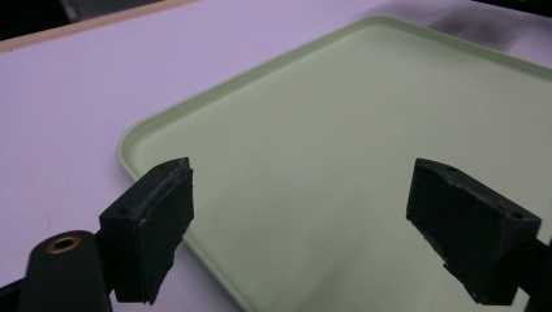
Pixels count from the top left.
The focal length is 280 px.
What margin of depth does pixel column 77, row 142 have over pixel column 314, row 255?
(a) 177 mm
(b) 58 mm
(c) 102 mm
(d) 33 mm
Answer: b
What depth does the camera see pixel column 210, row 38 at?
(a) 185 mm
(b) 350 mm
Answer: b
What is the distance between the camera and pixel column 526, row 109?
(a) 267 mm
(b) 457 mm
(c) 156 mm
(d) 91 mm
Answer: a
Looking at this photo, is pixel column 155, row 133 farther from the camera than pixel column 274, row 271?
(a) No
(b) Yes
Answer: b
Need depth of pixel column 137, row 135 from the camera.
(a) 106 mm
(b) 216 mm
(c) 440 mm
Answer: b
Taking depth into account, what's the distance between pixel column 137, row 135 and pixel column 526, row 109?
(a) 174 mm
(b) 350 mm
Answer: b
